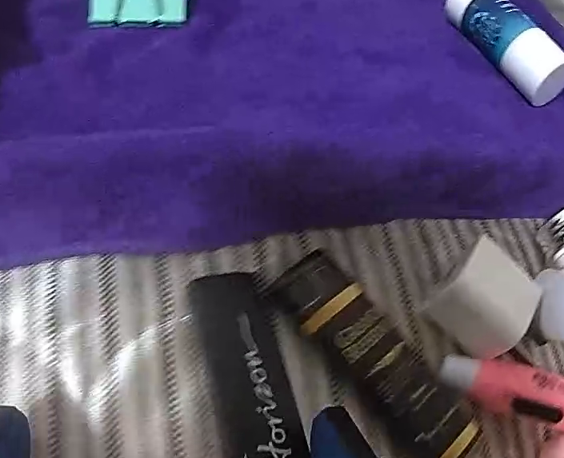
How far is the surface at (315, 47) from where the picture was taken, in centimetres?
I'd estimate 21.6 cm.

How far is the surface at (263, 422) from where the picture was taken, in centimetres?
I'd estimate 11.4 cm.

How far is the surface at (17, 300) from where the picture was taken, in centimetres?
I'd estimate 12.7 cm.

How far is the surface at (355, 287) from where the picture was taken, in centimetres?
I'd estimate 14.5 cm.

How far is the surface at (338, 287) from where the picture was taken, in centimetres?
I'd estimate 14.3 cm.

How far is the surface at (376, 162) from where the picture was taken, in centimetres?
I'd estimate 14.4 cm.

